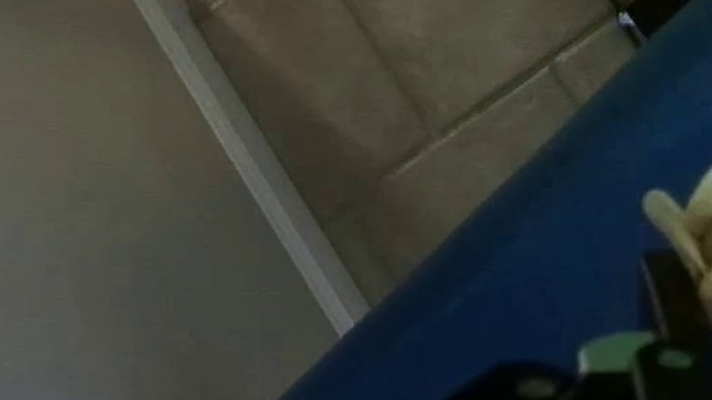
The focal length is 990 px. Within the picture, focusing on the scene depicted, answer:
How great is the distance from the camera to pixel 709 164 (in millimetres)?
238

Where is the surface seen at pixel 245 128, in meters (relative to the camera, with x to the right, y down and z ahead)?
(-0.128, -0.087, 1.234)

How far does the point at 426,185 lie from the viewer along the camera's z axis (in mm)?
1212

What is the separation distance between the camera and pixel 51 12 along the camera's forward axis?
104.0cm

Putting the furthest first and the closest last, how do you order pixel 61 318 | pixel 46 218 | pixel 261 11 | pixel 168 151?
pixel 261 11 > pixel 168 151 > pixel 46 218 > pixel 61 318

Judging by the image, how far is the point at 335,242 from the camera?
4.108 feet

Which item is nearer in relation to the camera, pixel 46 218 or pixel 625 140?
pixel 625 140

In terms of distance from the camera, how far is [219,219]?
1079mm

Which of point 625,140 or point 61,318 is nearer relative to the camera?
point 625,140

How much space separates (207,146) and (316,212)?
17.4 cm

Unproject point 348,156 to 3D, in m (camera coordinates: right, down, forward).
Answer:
(-0.006, -0.054, 1.247)

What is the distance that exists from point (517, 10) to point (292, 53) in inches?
11.49

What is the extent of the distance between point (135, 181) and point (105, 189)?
5.7 centimetres

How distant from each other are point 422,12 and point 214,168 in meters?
0.31

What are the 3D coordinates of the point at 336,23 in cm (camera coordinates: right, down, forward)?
(-2.1, -22.0, 125.0)

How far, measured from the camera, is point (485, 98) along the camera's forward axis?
1183 mm

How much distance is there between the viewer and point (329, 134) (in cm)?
125.5

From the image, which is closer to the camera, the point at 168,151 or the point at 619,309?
the point at 619,309

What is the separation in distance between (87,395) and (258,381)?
8.86 inches

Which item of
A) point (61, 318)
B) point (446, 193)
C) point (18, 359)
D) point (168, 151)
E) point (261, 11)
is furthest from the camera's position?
point (261, 11)

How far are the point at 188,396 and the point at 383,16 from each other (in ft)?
1.87

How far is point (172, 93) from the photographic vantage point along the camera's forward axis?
1.16m

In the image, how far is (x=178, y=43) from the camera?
1.22 meters
